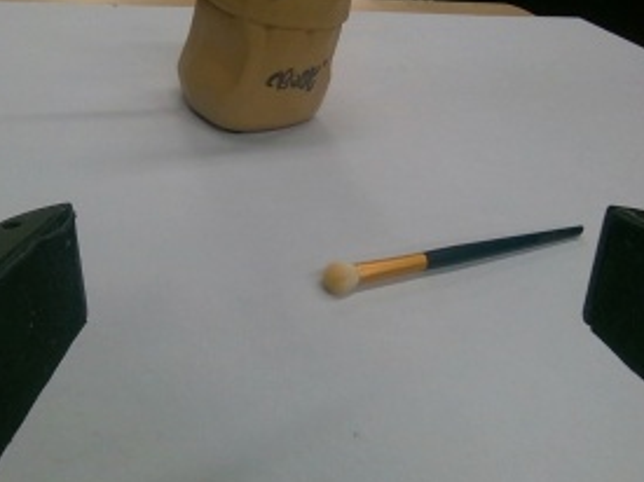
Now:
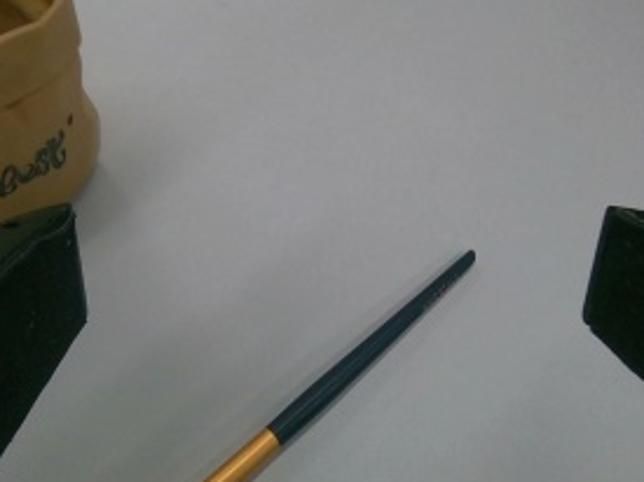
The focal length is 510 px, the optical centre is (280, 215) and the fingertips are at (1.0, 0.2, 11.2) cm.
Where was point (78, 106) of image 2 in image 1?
[330, 59]
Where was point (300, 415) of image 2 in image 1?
[444, 255]
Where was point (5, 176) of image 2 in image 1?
[286, 75]
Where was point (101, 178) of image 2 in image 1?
[316, 123]
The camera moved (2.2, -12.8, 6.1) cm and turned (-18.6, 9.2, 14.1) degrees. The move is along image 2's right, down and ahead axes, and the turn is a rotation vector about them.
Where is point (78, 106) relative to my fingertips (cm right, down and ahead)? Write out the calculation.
Same point in image 1: (330, 59)
Lens distortion: small
Without the rotation = (330, 59) rotated by (18.6, -9.2, -14.1) degrees = (180, -148)
Disparity in y = -148 - 106 = -254 px
Pixels from centre = -148 - 215 = -363 px
Depth = (focal length * move down - pixels from centre * move ahead) / disparity = (510 * (-12.8) - (-363) * 6.1) / (-254) = (-6528 - (-2214.3)) / (-254) = -4313.7 / (-254) = 17.0 cm
Right of the camera = (x - centre x) * depth / focal length = (78 - 280) * 17.0 / 510 = -6.7 cm
Down from the camera = (y - centre y) * depth / focal length = (106 - 215) * 17.0 / 510 = -3.6 cm
From the fingertips = (right, down, depth) - fingertips = (-6.7, -3.6, 17.0) - (1.0, 0.2, 11.2) = (-7.7, -3.8, 5.8) cm
Would closing now pinch that exact spot? no
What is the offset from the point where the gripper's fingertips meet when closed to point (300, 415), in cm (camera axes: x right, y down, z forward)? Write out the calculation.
Same point in image 1: (444, 255)
Lens distortion: small
Without the rotation = (444, 255) rotated by (18.6, -9.2, -14.1) degrees = (346, 58)
Disparity in y = 58 - 415 = -357 px
Pixels from centre = 58 - 215 = -157 px
Depth = (focal length * move down - pixels from centre * move ahead) / disparity = (510 * (-12.8) - (-157) * 6.1) / (-357) = (-6528 - (-957.7)) / (-357) = -5570.3 / (-357) = 15.6 cm
Right of the camera = (x - centre x) * depth / focal length = (300 - 280) * 15.6 / 510 = 0.6 cm
Down from the camera = (y - centre y) * depth / focal length = (415 - 215) * 15.6 / 510 = 6.1 cm
From the fingertips = (right, down, depth) - fingertips = (0.6, 6.1, 15.6) - (1.0, 0.2, 11.2) = (-0.4, 5.9, 4.4) cm
Would closing now pinch that exact spot? no
